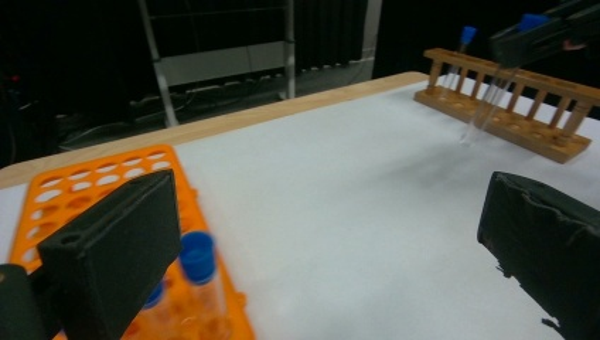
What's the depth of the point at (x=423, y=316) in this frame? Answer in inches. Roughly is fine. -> 9in from the camera.
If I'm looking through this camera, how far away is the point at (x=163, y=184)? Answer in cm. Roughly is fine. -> Estimated at 8cm.
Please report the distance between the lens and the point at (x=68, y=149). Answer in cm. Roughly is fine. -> I'd say 157cm.
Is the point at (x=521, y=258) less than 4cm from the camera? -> No.
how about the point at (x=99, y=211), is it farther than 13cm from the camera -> No.
